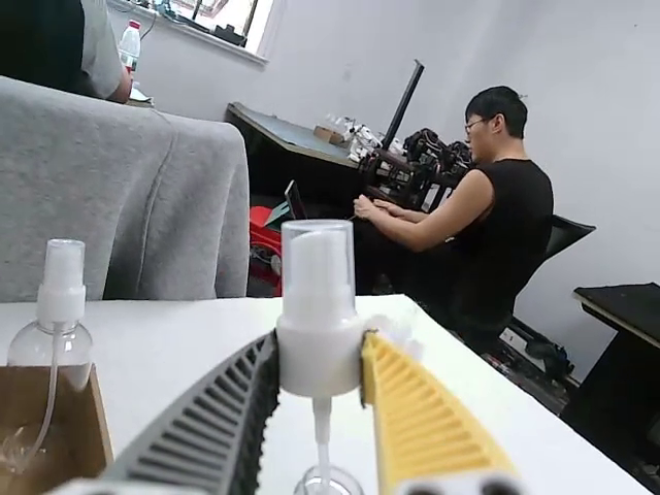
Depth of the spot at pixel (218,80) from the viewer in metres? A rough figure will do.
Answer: 2.7
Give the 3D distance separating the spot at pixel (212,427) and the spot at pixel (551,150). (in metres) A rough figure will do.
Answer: 2.8
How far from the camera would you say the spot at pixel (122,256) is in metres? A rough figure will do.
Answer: 0.5
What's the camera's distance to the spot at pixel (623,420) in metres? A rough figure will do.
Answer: 1.4
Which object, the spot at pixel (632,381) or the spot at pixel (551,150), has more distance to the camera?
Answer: spot at pixel (551,150)
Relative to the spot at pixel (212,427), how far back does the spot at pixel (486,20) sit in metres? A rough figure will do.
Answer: 3.0
